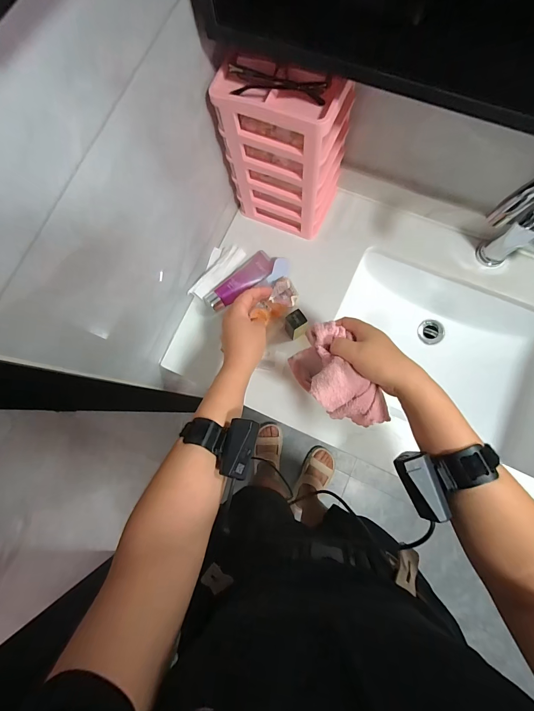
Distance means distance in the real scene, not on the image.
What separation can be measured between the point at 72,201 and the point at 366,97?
0.53 meters

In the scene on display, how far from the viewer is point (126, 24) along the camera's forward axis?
0.29 m

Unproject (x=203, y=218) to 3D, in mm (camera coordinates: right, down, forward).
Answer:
(-111, -238, 558)

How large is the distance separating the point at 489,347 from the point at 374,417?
0.50 metres

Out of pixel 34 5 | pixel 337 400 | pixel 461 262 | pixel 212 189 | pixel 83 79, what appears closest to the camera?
pixel 34 5

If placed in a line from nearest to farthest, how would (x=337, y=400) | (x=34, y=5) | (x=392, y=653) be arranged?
(x=34, y=5) < (x=392, y=653) < (x=337, y=400)

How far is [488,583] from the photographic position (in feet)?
1.07

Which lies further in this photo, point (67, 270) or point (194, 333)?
point (194, 333)

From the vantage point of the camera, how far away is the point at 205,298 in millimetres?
621

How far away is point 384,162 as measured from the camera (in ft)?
2.00

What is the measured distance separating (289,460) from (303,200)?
1.09 metres

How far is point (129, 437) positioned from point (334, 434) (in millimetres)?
1147

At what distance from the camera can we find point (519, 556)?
0.30 m

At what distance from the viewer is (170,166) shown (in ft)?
1.40

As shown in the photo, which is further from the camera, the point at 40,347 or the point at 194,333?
the point at 194,333

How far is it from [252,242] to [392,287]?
39.4 cm

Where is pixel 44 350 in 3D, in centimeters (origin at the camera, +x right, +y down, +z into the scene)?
(-24.9, -0.6, 35.9)

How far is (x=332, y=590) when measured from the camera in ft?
1.14

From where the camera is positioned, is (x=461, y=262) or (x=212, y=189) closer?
(x=212, y=189)

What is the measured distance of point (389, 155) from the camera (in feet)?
1.97

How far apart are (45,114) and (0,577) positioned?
2.22 metres

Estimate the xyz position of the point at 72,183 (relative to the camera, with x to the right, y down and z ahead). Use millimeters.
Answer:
(-186, -164, 306)

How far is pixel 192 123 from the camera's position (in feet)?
1.42
